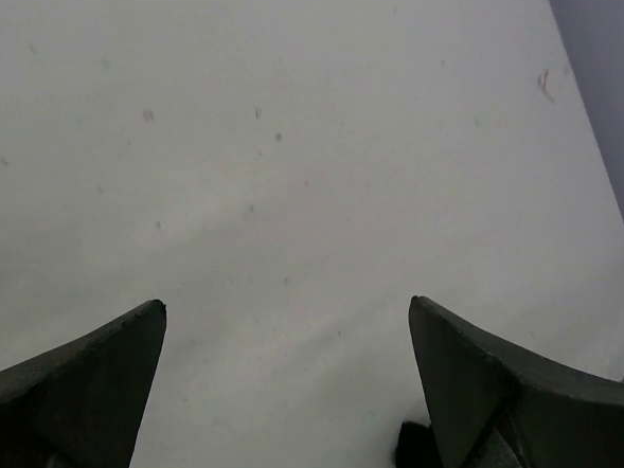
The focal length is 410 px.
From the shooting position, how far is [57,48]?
29.1 cm

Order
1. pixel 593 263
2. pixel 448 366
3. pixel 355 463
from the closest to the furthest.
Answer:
pixel 448 366
pixel 355 463
pixel 593 263

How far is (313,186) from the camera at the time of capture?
0.385 meters

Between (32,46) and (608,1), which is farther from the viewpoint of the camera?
(608,1)

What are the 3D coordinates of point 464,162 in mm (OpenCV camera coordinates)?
(185, -87, 499)

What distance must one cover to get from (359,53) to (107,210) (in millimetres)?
297

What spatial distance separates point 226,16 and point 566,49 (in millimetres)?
590

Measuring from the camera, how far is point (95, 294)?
286 millimetres

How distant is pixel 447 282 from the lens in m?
0.460

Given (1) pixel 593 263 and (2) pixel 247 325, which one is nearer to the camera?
(2) pixel 247 325

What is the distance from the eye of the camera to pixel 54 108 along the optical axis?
285 mm

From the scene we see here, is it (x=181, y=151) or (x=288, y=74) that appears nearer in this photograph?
(x=181, y=151)

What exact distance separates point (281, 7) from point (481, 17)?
1.032 feet

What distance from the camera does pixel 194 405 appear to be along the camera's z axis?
310 millimetres

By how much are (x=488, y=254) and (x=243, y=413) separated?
34.2 cm

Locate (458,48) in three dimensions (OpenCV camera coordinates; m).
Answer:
(0.185, -0.236, 0.519)

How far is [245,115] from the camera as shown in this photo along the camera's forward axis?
358 millimetres

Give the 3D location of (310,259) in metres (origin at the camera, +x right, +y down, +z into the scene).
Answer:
(-0.001, 0.023, 0.375)

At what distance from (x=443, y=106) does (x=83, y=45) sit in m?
0.378

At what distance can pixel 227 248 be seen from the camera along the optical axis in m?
0.337

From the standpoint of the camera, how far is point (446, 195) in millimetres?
475

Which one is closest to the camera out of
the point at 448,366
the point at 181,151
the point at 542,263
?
the point at 448,366

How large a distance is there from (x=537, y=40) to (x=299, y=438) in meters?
0.643
